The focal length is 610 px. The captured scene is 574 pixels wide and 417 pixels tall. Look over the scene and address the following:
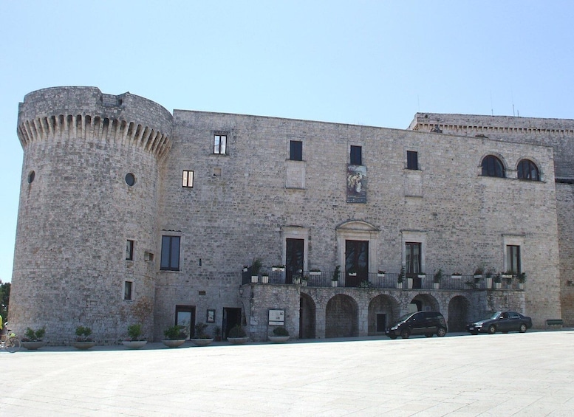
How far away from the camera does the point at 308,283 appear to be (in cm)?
2927

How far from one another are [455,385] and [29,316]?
19.0 m

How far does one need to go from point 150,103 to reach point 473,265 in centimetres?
1847

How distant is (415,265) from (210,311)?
10.9 m

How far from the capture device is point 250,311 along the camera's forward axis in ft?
87.7

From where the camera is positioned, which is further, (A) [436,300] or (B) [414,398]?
(A) [436,300]

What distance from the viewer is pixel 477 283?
31469 millimetres

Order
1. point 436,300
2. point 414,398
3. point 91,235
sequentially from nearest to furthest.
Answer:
1. point 414,398
2. point 91,235
3. point 436,300

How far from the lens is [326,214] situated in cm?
3061

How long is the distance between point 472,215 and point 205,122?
15.0 meters

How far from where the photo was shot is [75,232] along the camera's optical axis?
2508cm

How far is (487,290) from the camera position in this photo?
30078 mm

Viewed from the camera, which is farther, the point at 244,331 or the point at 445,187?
the point at 445,187

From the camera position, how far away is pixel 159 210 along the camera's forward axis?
28734 millimetres

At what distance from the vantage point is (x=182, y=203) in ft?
95.4

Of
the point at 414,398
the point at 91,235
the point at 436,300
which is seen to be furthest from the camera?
the point at 436,300

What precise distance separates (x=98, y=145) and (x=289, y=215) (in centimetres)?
961

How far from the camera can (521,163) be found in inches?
1367

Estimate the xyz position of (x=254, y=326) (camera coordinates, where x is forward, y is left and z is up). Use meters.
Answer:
(26.55, 1.42, -5.15)

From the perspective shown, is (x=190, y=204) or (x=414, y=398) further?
(x=190, y=204)

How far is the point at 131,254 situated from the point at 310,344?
897 cm

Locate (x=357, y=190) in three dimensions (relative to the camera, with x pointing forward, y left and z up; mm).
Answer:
(31188, -3595, 946)

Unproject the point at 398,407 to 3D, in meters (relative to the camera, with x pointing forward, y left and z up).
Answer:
(9.15, -1.68, -3.00)
